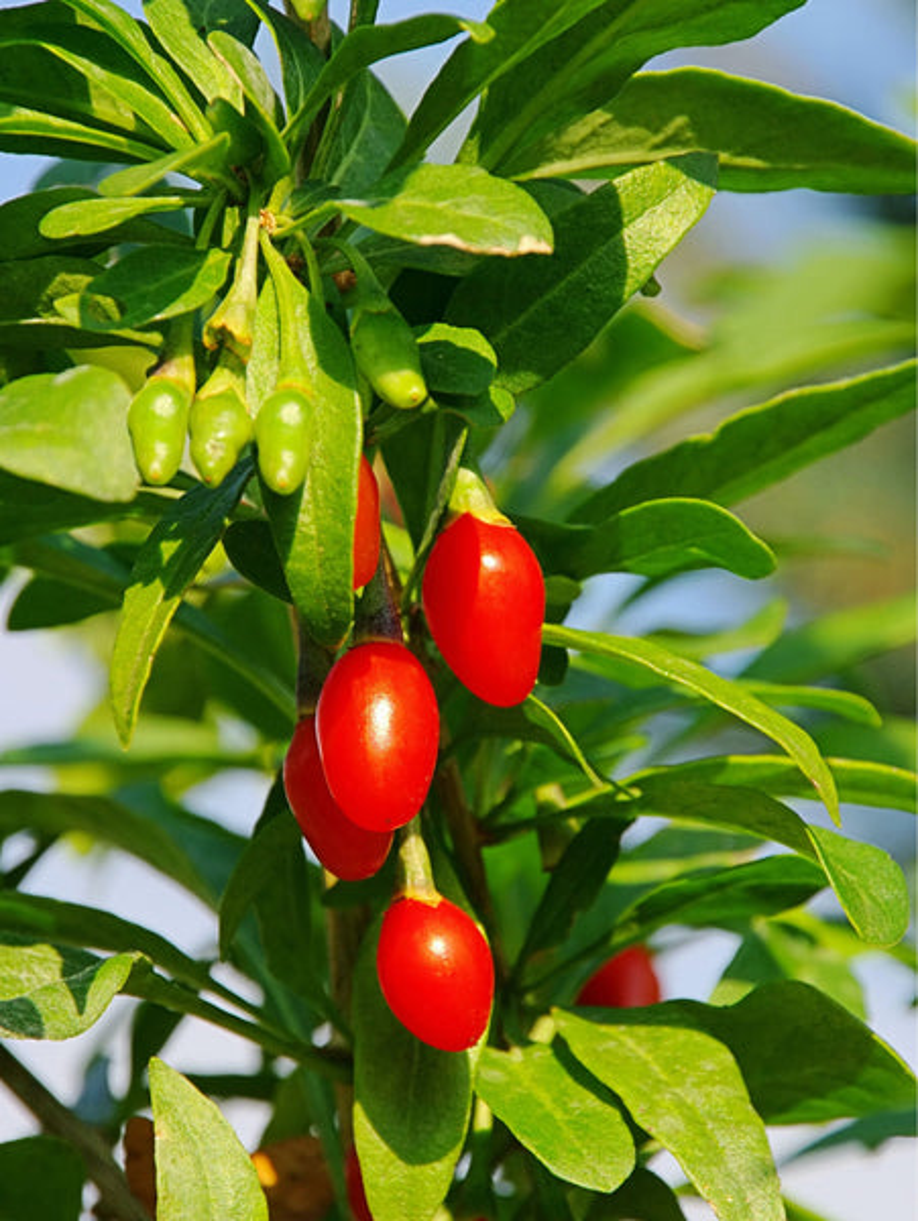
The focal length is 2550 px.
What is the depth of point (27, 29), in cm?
26.4
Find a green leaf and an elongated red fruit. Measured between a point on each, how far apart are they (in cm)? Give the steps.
Green leaf: pixel (326, 483), depth: about 23.1 cm
Elongated red fruit: pixel (485, 607), depth: about 24.5 cm
Difference in the image plane: about 1.8 cm
Depth difference = 24.5 - 23.1 = 1.4 cm
Total distance = sqrt(difference in the image plane^2 + depth difference^2) = sqrt(1.8^2 + 1.4^2) = 2.3 cm
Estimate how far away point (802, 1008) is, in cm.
29.0
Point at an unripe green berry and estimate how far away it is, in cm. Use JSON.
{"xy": [159, 428], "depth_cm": 22.4}
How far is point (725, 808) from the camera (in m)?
0.280
